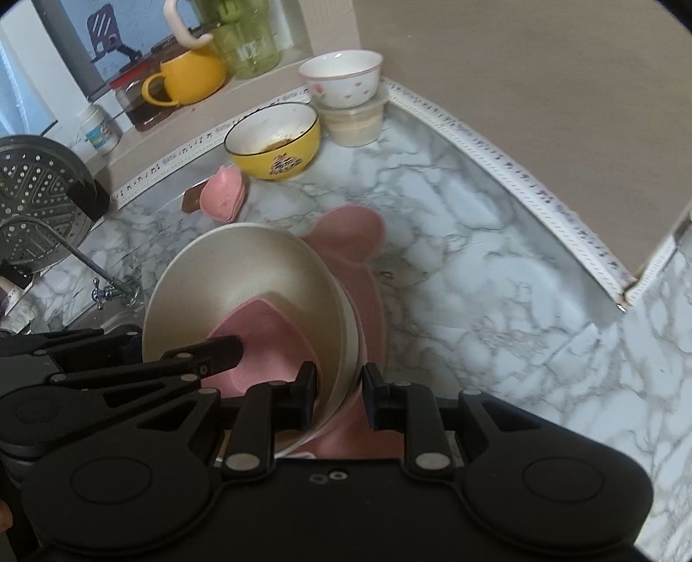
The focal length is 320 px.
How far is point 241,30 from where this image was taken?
1.090 ft

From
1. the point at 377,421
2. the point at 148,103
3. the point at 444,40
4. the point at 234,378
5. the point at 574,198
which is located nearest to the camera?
the point at 377,421

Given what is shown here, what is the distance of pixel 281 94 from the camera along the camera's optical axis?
1.396ft

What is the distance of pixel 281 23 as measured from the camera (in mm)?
396

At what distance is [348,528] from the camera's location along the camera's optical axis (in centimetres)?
4.1

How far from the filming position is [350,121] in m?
0.40

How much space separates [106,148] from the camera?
1.258ft

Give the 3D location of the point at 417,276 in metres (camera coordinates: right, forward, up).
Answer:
(0.080, 0.321, 0.017)

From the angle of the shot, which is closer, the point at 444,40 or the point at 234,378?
the point at 234,378

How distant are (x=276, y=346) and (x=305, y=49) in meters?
0.48

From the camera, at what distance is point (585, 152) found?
18.9 centimetres

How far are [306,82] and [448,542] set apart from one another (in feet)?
1.47

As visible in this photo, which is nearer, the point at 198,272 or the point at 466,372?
the point at 198,272

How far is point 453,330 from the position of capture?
287mm

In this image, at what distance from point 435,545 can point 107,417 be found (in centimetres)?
9.2

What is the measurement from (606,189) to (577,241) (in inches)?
2.58

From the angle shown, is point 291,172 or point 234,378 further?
point 291,172

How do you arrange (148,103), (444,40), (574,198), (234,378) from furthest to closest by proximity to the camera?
(148,103) → (444,40) → (574,198) → (234,378)

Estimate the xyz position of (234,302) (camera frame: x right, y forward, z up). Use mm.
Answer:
(-57, 172, -5)

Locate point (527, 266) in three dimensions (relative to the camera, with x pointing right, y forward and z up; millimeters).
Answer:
(201, 303, 29)

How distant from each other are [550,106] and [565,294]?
0.19 metres

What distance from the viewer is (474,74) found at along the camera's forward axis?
0.25 meters

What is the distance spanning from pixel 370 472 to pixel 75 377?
4.60 inches
